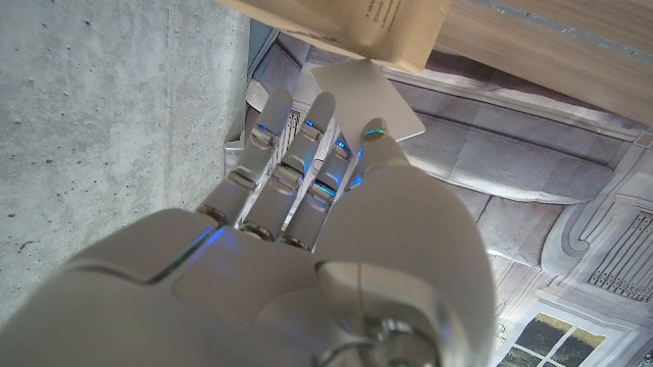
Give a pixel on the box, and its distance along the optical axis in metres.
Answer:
(347, 24), 0.125 metres

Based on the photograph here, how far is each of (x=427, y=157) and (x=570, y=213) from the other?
13.32 inches

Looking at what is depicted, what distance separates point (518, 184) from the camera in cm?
50.8

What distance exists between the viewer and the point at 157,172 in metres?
0.46

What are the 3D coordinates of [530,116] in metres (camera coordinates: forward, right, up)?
(0.465, 0.428, 0.137)

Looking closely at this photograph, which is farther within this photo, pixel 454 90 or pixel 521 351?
pixel 521 351

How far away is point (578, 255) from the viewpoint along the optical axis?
1.773ft

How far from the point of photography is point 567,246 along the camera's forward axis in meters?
0.54

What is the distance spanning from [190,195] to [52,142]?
0.32 m

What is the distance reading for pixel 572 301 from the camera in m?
0.57

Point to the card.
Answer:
[368,97]

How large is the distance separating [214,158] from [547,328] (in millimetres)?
1016

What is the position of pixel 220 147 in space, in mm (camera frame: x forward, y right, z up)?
(656, -294, 112)

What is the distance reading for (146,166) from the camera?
0.43 m

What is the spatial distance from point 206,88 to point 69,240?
353mm

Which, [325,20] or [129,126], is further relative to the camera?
[129,126]

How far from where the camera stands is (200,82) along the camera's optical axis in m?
0.49

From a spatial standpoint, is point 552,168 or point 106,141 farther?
point 552,168

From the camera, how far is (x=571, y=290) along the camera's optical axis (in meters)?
0.57
